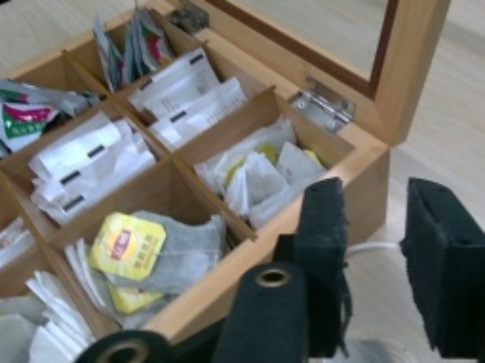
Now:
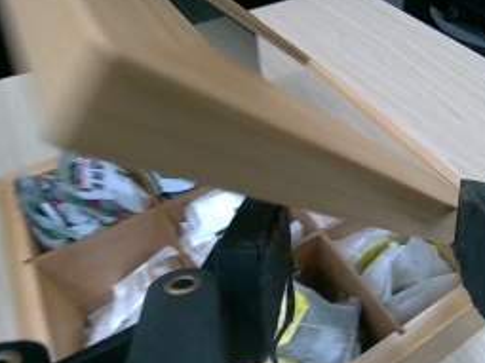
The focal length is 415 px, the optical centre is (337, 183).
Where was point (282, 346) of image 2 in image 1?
[143, 281]
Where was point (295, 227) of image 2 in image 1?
[147, 157]
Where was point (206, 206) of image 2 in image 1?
[55, 156]
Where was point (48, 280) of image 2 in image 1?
out of view
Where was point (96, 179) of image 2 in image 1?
out of view
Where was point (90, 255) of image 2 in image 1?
out of view
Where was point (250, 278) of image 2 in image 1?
on the gripper
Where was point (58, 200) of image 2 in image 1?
out of view
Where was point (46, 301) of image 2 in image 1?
out of view
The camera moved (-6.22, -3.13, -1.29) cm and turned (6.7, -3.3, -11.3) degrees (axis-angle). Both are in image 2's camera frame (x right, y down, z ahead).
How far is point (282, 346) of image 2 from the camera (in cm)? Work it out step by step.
Same point in image 1: (143, 281)
Lens distortion: small
Without the rotation = (143, 281) rotated by (-6.7, 3.3, 11.3) degrees = (146, 292)
Parallax in x = 146 - 282 = -136 px
Pixels from centre = 146 - 337 = -191 px
Depth = (focal length × move right - pixels from centre × move ahead) / parallax = (415 × (-6.22) - (-191) × (-1.29)) / (-136) = (-2581.3 - 246.39) / (-136) = -2827.69 / (-136) = 20.8 cm
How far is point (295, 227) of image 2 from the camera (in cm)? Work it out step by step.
Same point in image 1: (147, 157)
Lens distortion: small
Without the rotation = (147, 157) rotated by (-6.7, 3.3, 11.3) degrees = (180, 172)
Parallax in x = 180 - 295 = -115 px
Pixels from centre = 180 - 337 = -157 px
Depth = (focal length × move right - pixels from centre × move ahead) / parallax = (415 × (-6.22) - (-157) × (-1.29)) / (-115) = (-2581.3 - 202.53) / (-115) = -2783.83 / (-115) = 24.2 cm
